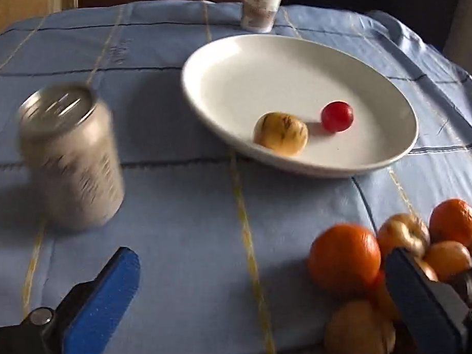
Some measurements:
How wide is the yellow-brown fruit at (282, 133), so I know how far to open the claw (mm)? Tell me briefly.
My estimate is 43mm.
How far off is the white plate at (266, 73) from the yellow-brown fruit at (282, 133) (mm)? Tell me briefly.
It comes to 169mm.
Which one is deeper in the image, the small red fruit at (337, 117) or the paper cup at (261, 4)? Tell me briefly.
The paper cup, I'd say.
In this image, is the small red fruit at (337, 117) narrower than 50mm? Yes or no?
Yes.
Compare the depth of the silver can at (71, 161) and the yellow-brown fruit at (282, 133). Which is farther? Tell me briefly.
My answer is the yellow-brown fruit.
